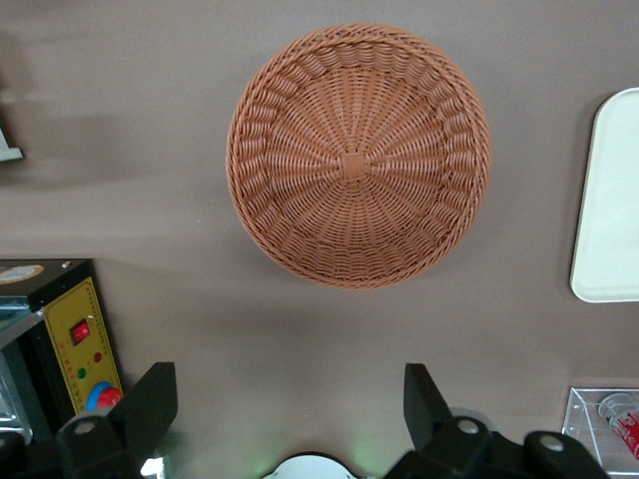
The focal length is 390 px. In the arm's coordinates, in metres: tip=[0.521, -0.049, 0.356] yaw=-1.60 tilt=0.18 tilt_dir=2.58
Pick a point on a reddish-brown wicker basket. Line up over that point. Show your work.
Reddish-brown wicker basket: at (357, 152)
Spot straight below the gripper: (335, 199)
Error right in the picture ≈ 0.026 m
Error up in the picture ≈ 0.059 m
Picture right, in the arm's axes = (cos(yaw), sin(yaw)) = (cos(-1.60), sin(-1.60)) = (-0.029, -1.000)
Picture up, in the arm's axes = (-sin(yaw), cos(yaw)) = (1.000, -0.029)
Move = error right × picture right + error up × picture up = 0.026 × (-0.029, -1.000) + 0.059 × (1.000, -0.029) = (0.058, -0.028) m
New position = tip + move = (0.521, -0.049) + (0.058, -0.028) = (0.579, -0.077) m
Length of the move = √(0.058² + (-0.028)²) = 0.064 m
Lined up before moving (within 0.02 m)? 0.064 ≥ 0.02, so no
